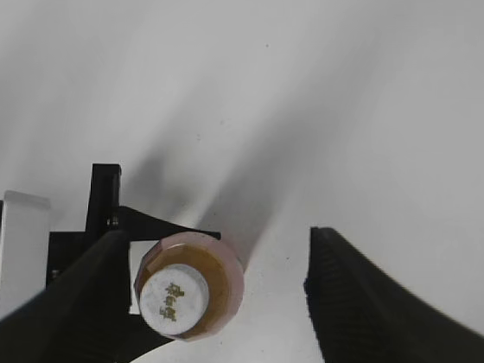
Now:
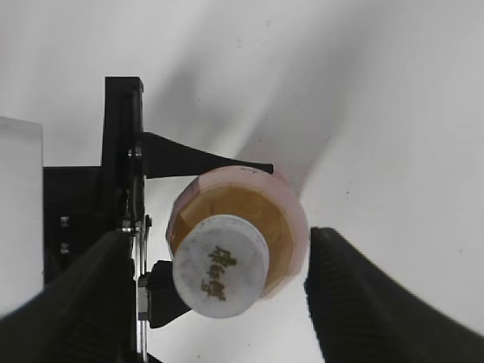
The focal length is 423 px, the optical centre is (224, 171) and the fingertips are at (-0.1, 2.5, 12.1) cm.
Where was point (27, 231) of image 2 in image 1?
[36, 273]
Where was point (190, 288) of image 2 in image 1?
[152, 312]
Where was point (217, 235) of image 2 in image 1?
[171, 275]
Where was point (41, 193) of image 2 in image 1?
[47, 247]
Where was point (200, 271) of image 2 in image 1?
[159, 301]
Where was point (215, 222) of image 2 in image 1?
[171, 267]
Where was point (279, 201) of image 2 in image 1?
[220, 257]
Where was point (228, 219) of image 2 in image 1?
[180, 266]
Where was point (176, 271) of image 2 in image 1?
[142, 302]
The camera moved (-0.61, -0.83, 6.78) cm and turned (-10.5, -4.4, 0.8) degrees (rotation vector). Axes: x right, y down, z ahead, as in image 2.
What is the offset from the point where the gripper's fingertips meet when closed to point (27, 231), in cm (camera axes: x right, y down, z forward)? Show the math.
Same point in image 1: (36, 273)
Lens distortion: small
Without the rotation = (36, 273) rotated by (10.5, 4.4, -0.8) degrees = (79, 194)
Shift in x = 79 - 27 = 52 px
Pixels from centre = 79 - 224 = -145 px
Depth = (focal length · move right - pixels from centre · move ahead) / shift = (423 · (-0.61) - (-145) · 6.78) / 52 = (-258.03 - (-983.1)) / 52 = 725.07 / 52 = 13.9 cm
Right of the camera = (x - centre x) · depth / focal length = (27 - 224) · 13.9 / 423 = -6.5 cm
Down from the camera = (y - centre y) · depth / focal length = (231 - 171) · 13.9 / 423 = 2.0 cm
Offset = (right, down, depth) - fingertips = (-6.5, 2.0, 13.9) - (-0.1, 2.5, 12.1) = (-6.4, -0.5, 1.8) cm
Between the fingers? no
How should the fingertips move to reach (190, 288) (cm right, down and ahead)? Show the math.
Same point in image 1: (152, 312)
Lens distortion: small
Without the rotation = (152, 312) rotated by (10.5, 4.4, -0.8) degrees = (189, 230)
Shift in y = 230 - 288 = -58 px
Pixels from centre = 230 - 171 = 59 px
Depth = (focal length · move down - pixels from centre · move ahead) / shift = (423 · (-0.83) - 59 · 6.78) / (-58) = (-351.09 - 400.02) / (-58) = -751.11 / (-58) = 13.0 cm
Right of the camera = (x - centre x) · depth / focal length = (190 - 224) · 13.0 / 423 = -1.0 cm
Down from the camera = (y - centre y) · depth / focal length = (288 - 171) · 13.0 / 423 = 3.6 cm
Offset = (right, down, depth) - fingertips = (-1.0, 3.6, 13.0) - (-0.1, 2.5, 12.1) = (-0.9, 1.1, 0.9) cm
Between the fingers? maybe
